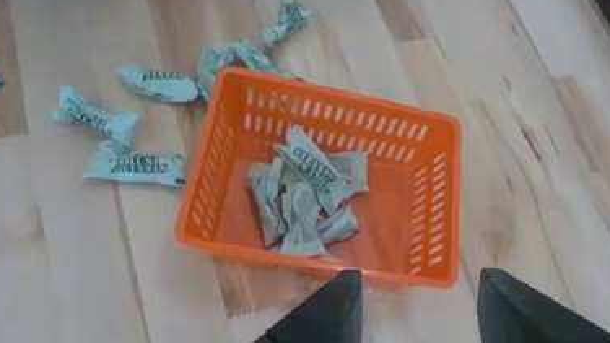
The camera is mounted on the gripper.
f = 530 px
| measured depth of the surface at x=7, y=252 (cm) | 31.8 |
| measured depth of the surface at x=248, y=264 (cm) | 33.2 |
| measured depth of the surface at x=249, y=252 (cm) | 27.7 |
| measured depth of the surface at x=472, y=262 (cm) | 35.2 |
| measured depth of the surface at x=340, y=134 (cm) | 35.6 |
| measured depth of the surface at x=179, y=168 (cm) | 34.5 |
